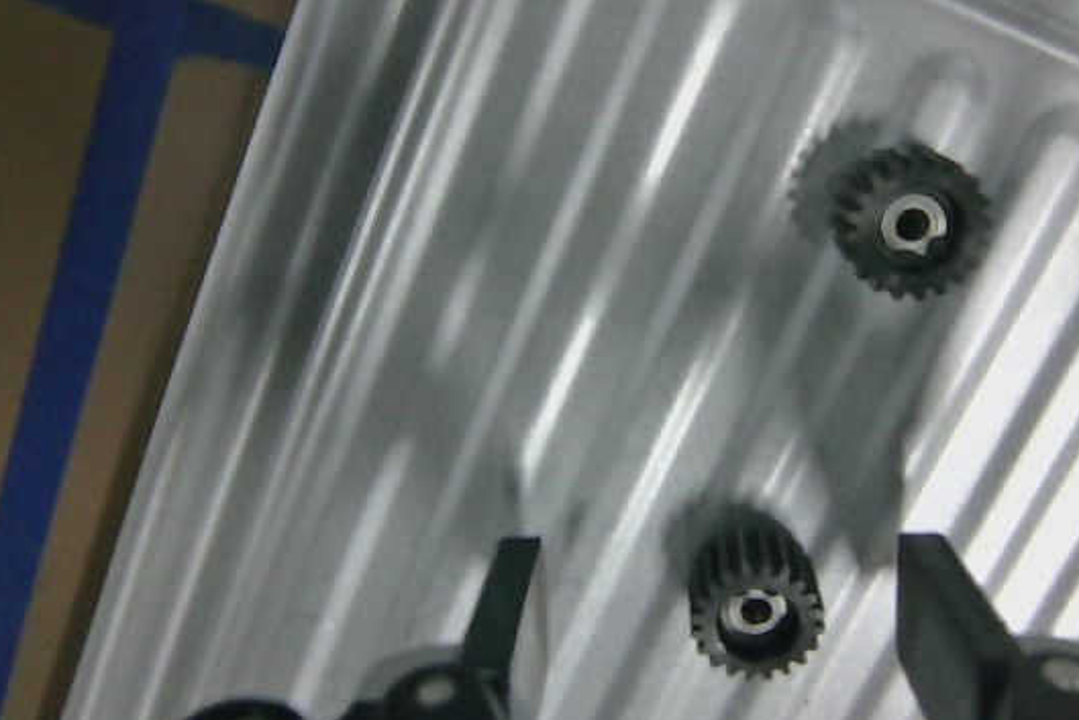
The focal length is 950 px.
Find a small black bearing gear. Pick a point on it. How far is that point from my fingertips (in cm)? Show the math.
Where the fingertips would meet: at (718, 584), depth ≈ 16.0 cm
Small black bearing gear: at (755, 598), depth ≈ 15.3 cm
Ahead = object depth - fingertip depth = 15.3 - 16.0 = -0.7 cm
Right of the fingertips ≈ 0.5 cm
Down from the fingertips ≈ 0.0 cm
Total distance = sqrt(ahead^2 + right^2 + down^2) = sqrt((-0.7)^2 + 0.5^2 + 0.0^2) = 0.9 cm
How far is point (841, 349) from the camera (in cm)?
15.0
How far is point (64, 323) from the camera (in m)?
0.154
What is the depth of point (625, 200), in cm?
14.6
